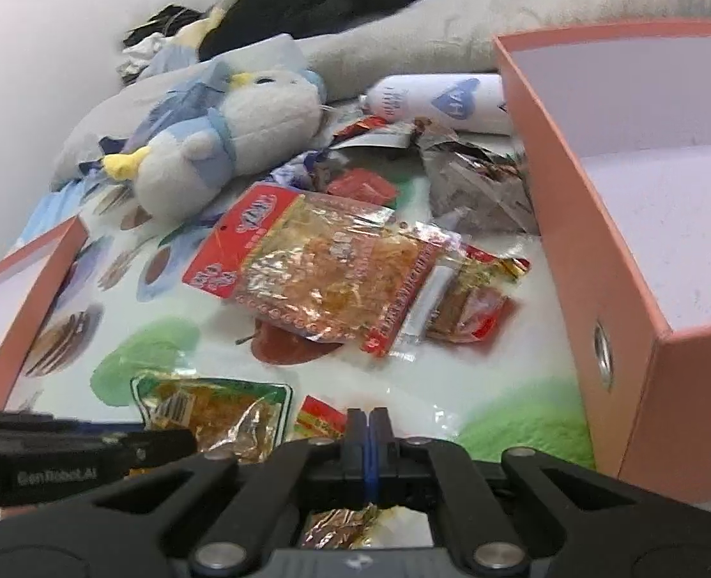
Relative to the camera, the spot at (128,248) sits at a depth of 50 cm.
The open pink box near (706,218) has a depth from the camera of 27 cm.
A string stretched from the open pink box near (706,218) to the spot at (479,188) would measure 17 cm.
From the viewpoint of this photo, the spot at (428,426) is 23 cm away.
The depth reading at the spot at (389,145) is 39 cm.
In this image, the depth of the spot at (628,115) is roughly 33 cm.
